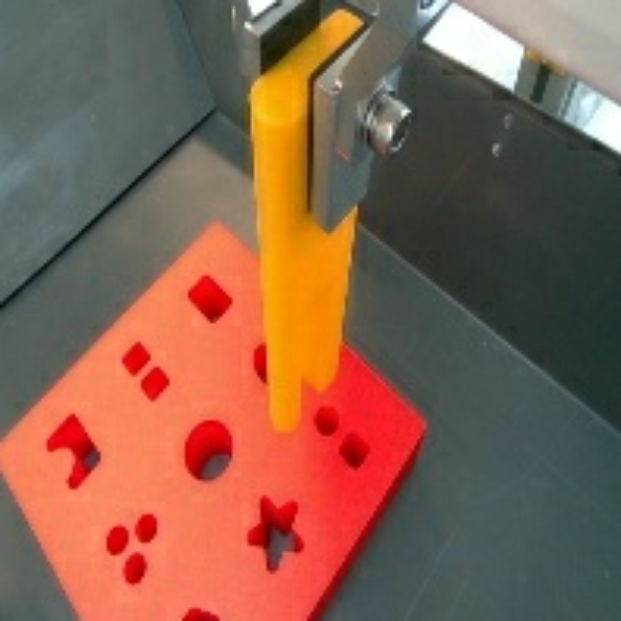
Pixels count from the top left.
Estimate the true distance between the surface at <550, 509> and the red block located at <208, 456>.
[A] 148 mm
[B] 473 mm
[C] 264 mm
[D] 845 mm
[C]

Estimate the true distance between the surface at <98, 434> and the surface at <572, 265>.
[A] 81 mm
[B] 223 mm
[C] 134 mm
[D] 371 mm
[D]

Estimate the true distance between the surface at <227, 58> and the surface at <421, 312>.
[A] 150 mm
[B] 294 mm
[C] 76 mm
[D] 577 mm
[B]

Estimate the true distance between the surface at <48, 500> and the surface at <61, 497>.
9 mm

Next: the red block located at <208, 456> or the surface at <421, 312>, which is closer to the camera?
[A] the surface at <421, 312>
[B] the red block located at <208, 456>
[B]

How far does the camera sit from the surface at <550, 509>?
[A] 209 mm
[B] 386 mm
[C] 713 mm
[B]

